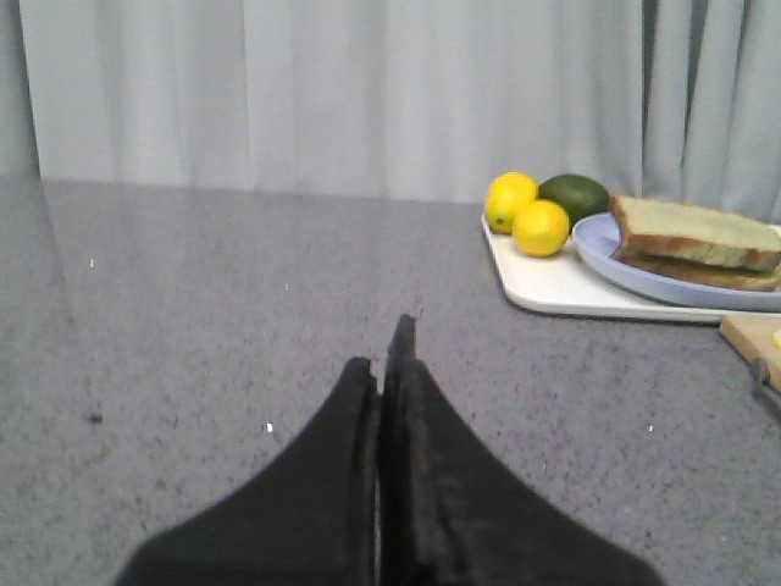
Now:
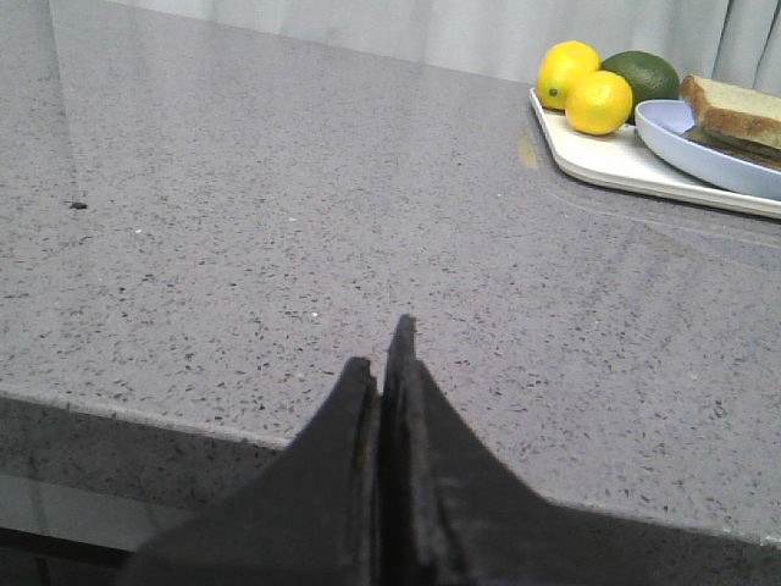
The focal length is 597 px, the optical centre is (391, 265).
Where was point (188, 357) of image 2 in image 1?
hidden
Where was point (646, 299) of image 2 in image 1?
[587, 433]
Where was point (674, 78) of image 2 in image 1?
[604, 194]
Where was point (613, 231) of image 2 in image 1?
[558, 362]
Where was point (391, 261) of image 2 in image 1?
hidden
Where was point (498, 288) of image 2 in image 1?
hidden
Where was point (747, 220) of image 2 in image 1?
[679, 328]
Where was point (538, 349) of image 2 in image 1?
hidden
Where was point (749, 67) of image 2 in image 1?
[674, 168]
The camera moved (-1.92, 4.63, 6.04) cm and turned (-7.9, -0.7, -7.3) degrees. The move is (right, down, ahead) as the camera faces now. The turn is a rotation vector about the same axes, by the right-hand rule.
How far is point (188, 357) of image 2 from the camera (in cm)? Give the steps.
Same point in image 1: hidden, so can't triangulate
Depth ~ 21.3 cm
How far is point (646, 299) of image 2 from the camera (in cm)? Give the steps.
Same point in image 1: (587, 433)
Lens distortion: small
Without the rotation = (587, 433) rotated by (7.9, 0.7, 7.3) degrees = (572, 371)
Disparity in x = 572 - 646 = -74 px
Pixels from centre = 572 - 391 = 181 px
Depth = (focal length * move right - pixels from centre * move ahead) / disparity = (597 * (-1.92) - 181 * 6.04) / (-74) = (-1146.24 - 1093.24) / (-74) = -2239.48 / (-74) = 30.3 cm
